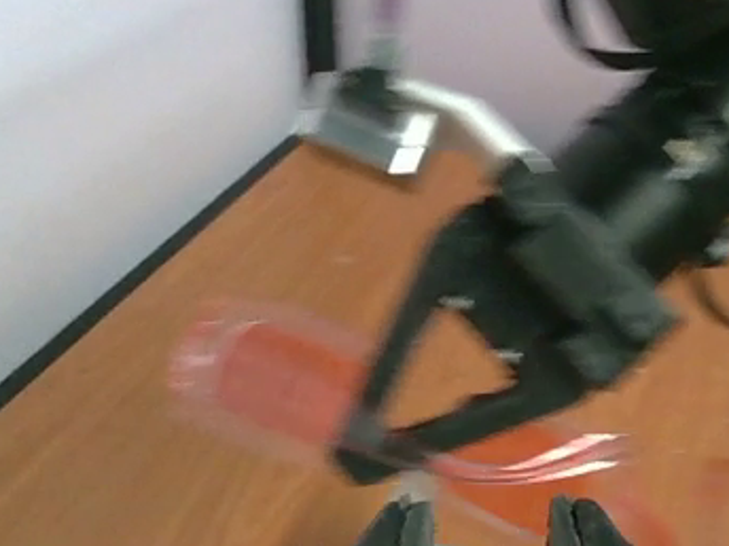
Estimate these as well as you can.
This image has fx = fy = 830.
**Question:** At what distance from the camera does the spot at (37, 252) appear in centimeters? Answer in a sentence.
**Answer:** Seen from the camera, the spot at (37, 252) lies at a depth of 62 cm.

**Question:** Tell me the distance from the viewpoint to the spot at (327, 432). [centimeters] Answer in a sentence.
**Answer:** Looking through the camera, the spot at (327, 432) is about 26 cm away.

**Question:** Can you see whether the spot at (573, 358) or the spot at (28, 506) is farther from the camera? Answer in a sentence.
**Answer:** Of the spot at (573, 358) and the spot at (28, 506), the one with the larger depth is the spot at (28, 506).

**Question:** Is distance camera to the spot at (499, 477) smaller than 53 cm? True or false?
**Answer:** true

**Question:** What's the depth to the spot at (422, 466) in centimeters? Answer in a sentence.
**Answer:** From the viewpoint of this photo, the spot at (422, 466) is 25 cm away.

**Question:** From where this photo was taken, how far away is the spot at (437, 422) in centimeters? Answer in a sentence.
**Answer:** From where the picture was taken, the spot at (437, 422) is about 25 cm away.

